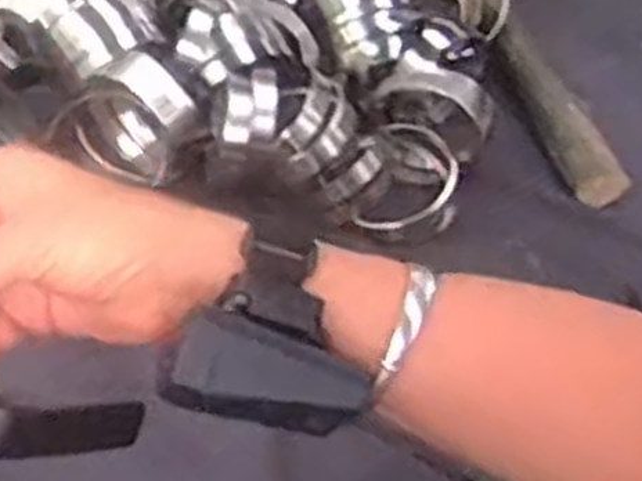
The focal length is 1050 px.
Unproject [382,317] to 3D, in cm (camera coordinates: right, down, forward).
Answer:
(2.1, 2.8, 39.5)

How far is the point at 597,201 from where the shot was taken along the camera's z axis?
653 millimetres

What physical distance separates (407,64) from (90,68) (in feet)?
0.609

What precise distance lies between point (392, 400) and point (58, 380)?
190 millimetres

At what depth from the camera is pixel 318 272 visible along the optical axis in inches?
15.38

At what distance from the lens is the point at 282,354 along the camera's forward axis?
0.367m

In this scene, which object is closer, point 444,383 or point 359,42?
point 444,383

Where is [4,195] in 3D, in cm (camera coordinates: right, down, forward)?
(-11.9, -1.8, 38.8)

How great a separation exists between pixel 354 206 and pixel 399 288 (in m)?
0.225

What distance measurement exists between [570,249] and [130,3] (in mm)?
284

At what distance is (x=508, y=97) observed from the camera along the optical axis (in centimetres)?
66.7

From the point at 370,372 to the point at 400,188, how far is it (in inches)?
10.74

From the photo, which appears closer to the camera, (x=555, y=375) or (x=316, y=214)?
(x=555, y=375)

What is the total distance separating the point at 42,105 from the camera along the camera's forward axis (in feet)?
2.120

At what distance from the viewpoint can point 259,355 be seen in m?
0.363

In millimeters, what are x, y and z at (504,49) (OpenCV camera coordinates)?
(106, -115, 688)

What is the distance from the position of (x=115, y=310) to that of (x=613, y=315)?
0.178 meters

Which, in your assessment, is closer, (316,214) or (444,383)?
(444,383)

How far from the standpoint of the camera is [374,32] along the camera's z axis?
2.150 feet

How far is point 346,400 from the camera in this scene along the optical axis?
37.5 centimetres

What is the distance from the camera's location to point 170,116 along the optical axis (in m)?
0.561
